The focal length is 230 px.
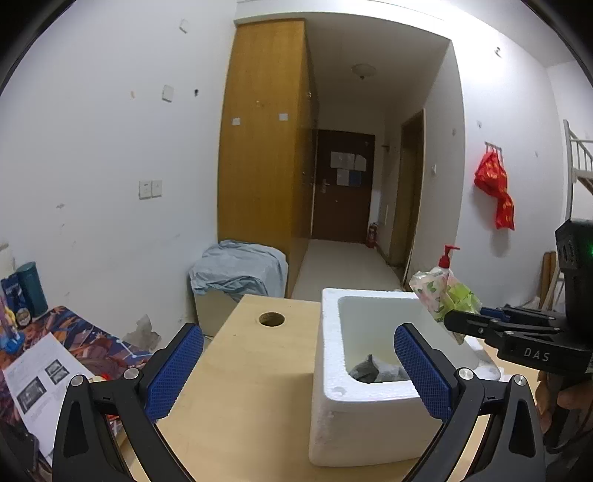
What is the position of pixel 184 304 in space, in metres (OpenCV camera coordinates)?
(-0.733, 0.301, 1.332)

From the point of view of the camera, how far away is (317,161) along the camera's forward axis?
3832 millimetres

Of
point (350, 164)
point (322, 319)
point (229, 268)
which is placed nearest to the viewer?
point (322, 319)

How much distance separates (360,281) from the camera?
257.1 centimetres

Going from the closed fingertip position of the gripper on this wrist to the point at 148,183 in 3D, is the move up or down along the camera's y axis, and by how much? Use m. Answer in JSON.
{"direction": "up", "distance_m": 0.396}

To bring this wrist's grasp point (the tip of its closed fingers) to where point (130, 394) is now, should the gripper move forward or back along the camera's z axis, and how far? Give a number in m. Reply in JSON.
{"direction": "back", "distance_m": 0.079}

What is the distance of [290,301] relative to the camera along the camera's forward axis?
1.934 feet

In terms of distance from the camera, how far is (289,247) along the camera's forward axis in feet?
5.72

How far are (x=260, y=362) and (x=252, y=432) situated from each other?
148mm

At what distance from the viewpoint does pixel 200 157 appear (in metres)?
1.31

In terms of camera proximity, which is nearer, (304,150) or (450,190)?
(450,190)

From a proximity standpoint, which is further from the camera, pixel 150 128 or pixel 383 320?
pixel 150 128

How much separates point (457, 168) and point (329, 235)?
2.96 metres

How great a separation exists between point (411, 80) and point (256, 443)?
10.821 feet

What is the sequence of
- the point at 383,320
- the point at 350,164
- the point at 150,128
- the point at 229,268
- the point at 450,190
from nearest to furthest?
the point at 383,320 → the point at 150,128 → the point at 229,268 → the point at 450,190 → the point at 350,164

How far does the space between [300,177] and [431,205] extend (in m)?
1.27

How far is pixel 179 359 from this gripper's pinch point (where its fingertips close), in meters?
0.07

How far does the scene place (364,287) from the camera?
7.992ft

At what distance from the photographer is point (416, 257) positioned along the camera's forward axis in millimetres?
2181

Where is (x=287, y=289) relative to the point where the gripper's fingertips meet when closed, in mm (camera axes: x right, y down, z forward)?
(-81, 211, 1699)

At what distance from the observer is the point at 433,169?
5.833ft

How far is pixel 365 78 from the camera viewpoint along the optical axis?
2.19 meters

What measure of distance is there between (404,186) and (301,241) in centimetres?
156.9

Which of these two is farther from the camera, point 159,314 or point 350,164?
point 350,164

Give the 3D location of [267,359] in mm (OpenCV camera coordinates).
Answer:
(-55, 182, 380)

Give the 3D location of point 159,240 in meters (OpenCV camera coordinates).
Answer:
(-0.726, -0.097, 1.045)

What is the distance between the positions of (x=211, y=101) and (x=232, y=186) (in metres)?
0.69
